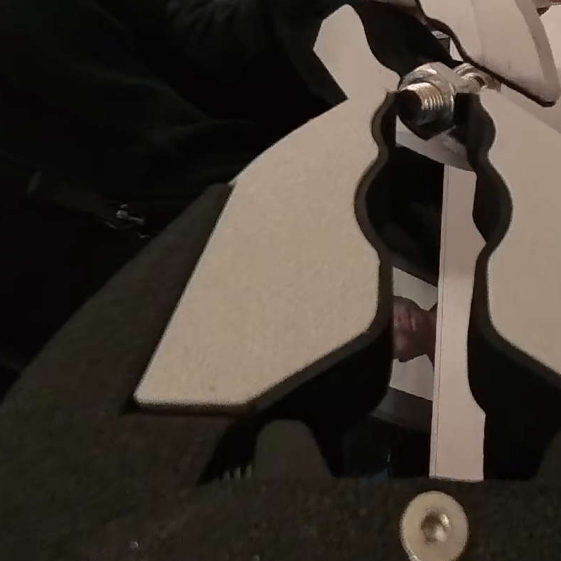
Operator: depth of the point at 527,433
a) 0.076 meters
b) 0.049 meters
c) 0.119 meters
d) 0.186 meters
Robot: a) 0.076 meters
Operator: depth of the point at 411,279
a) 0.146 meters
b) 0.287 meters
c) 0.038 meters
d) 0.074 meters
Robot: b) 0.287 meters
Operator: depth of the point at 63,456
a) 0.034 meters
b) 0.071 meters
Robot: b) 0.071 meters
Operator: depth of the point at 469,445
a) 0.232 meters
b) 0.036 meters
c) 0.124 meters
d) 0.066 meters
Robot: a) 0.232 meters
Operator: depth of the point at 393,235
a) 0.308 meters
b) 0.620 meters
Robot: a) 0.308 meters
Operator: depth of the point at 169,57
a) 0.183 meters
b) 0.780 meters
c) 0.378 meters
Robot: c) 0.378 meters
